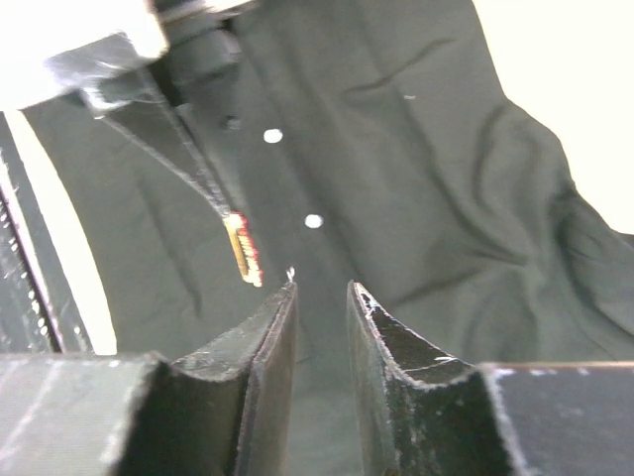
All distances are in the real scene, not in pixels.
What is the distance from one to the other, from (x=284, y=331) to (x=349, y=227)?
24.0 cm

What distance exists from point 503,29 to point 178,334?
1.283 ft

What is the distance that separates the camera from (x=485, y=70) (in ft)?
1.063

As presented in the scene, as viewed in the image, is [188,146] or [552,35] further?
[552,35]

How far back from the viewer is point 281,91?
0.358m

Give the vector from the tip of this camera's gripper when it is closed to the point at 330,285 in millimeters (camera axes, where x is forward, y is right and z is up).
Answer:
(191, 6, -18)

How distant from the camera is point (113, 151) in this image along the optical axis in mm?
385

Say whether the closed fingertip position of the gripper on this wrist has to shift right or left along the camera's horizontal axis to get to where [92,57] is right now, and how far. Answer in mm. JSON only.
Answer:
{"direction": "left", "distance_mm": 73}

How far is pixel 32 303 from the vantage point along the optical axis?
390 mm

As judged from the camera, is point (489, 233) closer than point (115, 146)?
Yes

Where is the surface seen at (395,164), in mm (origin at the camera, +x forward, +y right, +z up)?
(334, 61, 69)

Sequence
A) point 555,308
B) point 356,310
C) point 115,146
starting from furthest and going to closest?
point 115,146 → point 555,308 → point 356,310

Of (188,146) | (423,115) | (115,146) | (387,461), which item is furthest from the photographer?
(115,146)

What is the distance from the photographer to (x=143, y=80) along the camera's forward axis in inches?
5.63

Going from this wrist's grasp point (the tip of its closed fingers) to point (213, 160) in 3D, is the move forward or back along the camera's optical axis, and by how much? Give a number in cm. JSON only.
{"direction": "forward", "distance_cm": 4.4}

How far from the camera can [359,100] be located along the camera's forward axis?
0.344 m

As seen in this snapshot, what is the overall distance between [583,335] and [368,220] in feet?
0.625

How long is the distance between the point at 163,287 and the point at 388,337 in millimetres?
320

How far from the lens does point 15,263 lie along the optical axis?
1.300 feet

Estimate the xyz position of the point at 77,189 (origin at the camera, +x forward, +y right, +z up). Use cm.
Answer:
(38.8, -24.9, 5.5)

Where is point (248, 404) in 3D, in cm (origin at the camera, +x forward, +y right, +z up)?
(6.1, -1.2, -2.5)

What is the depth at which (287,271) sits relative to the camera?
34.7 cm

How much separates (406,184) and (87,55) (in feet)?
0.837

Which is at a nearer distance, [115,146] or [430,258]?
[430,258]

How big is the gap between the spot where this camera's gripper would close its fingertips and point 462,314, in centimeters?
17.6

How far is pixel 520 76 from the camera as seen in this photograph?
0.322m

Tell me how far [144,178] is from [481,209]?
309 mm
